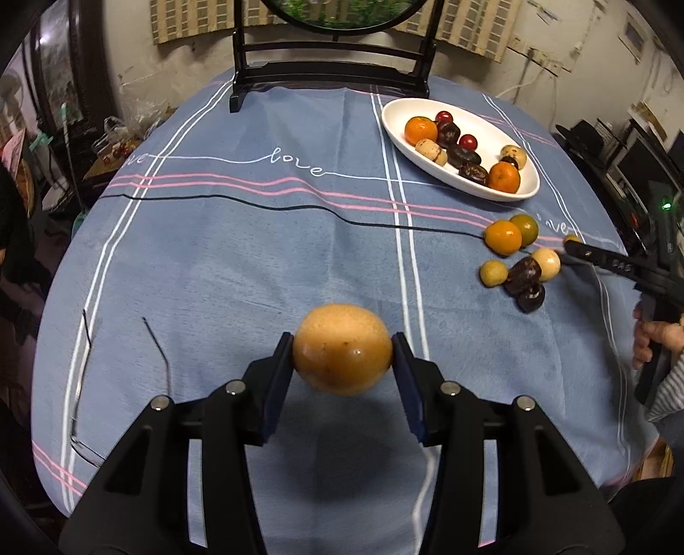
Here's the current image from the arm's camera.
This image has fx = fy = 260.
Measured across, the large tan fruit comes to four centimetres.
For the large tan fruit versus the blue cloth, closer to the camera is the large tan fruit.
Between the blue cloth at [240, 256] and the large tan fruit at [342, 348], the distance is fourteen centimetres.
